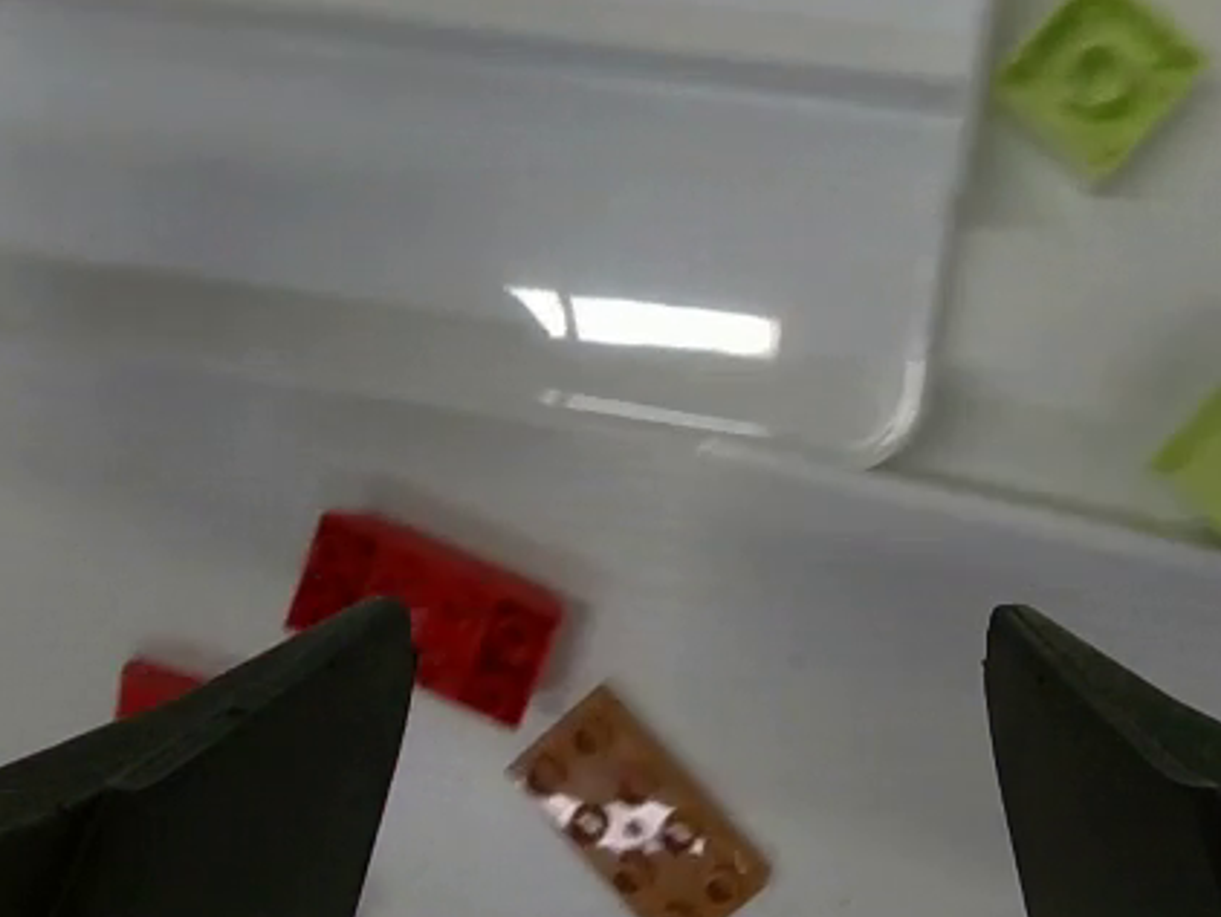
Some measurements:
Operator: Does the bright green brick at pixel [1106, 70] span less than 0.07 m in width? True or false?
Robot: True.
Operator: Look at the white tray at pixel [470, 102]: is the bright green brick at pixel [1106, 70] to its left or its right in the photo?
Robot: Right.
